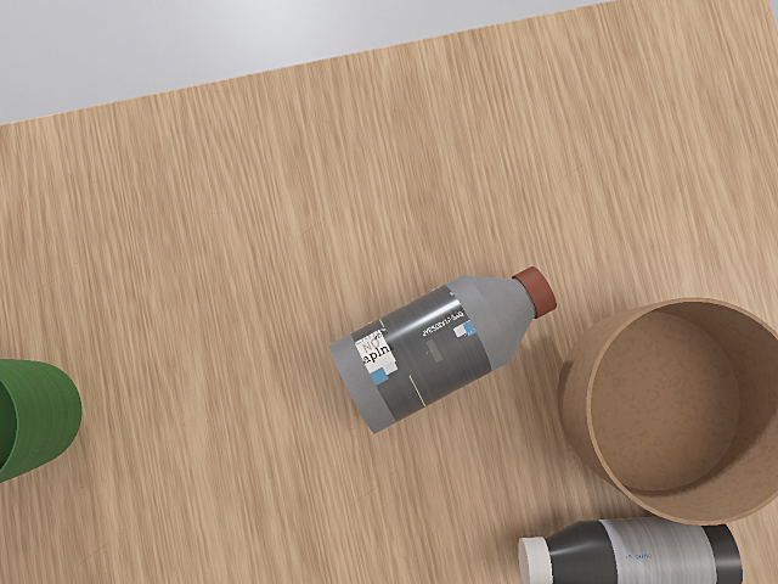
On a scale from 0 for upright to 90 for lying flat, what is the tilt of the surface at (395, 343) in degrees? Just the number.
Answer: 67
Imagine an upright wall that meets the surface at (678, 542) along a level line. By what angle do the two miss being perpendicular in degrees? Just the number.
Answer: 40
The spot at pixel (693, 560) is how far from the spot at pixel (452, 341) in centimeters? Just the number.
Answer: 18
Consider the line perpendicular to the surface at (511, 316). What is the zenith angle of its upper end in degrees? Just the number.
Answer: 36
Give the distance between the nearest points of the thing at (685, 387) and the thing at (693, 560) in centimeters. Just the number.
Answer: 1
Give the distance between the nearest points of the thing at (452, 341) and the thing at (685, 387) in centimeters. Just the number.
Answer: 3
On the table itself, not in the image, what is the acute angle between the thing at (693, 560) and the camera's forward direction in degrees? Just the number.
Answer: 87
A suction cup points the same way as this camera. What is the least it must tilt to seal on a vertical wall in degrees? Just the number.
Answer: 85
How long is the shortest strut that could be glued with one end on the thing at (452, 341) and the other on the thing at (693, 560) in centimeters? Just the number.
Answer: 10
